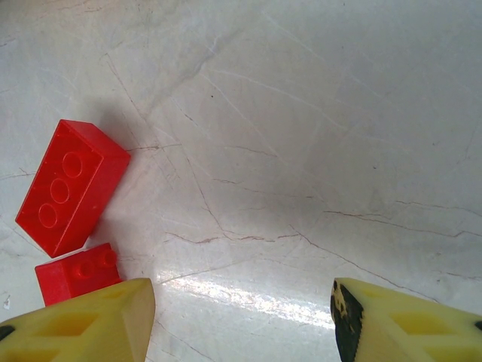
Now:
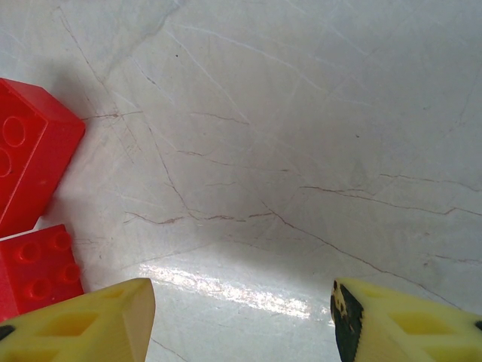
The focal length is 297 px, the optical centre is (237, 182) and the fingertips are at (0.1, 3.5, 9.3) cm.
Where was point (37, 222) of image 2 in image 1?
[86, 241]
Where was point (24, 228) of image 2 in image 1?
[77, 246]
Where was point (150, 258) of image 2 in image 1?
[188, 273]
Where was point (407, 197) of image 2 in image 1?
[420, 221]
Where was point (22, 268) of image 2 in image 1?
[79, 284]
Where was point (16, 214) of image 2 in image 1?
[72, 235]
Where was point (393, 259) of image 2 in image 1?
[409, 276]
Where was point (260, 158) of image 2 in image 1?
[288, 186]
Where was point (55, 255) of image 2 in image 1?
[104, 271]
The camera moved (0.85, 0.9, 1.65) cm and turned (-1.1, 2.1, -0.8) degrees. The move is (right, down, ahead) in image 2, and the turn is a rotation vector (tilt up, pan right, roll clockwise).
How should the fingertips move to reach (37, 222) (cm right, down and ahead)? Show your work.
Match in image 1: (86, 241)
Lens distortion: small
With the camera's turn undone = (86, 241) rotated by (1.1, -2.1, 0.8) degrees = (72, 234)
Shift in x = 72 − 37 = 35 px
Pixels from centre = 72 − 237 = -165 px
Depth = (focal length × move right − pixels from centre × move ahead) / shift = (297 × 0.85 − (-165) × 1.65) / 35 = (252.45 − (-272.25)) / 35 = 524.7 / 35 = 15.0 cm
Right of the camera = (x − centre x) × depth / focal length = (37 − 237) × 15.0 / 297 = -10.1 cm
Down from the camera = (y − centre y) × depth / focal length = (222 − 182) × 15.0 / 297 = 2.0 cm
Offset = (right, down, depth) − fingertips = (-10.1, 2.0, 15.0) − (0.1, 3.5, 9.3) = (-10.2, -1.5, 5.7) cm
If I closed now, would that point be between the fingertips? no
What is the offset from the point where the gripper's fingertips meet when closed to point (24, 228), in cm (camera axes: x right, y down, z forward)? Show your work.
Match in image 1: (77, 246)
Lens distortion: small
With the camera's turn undone = (77, 246) rotated by (1.1, -2.1, 0.8) degrees = (62, 239)
Shift in x = 62 − 24 = 38 px
Pixels from centre = 62 − 237 = -175 px
Depth = (focal length × move right − pixels from centre × move ahead) / shift = (297 × 0.85 − (-175) × 1.65) / 38 = (252.45 − (-288.75)) / 38 = 541.2 / 38 = 14.2 cm
Right of the camera = (x − centre x) × depth / focal length = (24 − 237) × 14.2 / 297 = -10.2 cm
Down from the camera = (y − centre y) × depth / focal length = (228 − 182) × 14.2 / 297 = 2.2 cm
Offset = (right, down, depth) − fingertips = (-10.2, 2.2, 14.2) − (0.1, 3.5, 9.3) = (-10.3, -1.3, 4.9) cm
If I closed now, would that point be between the fingertips? no
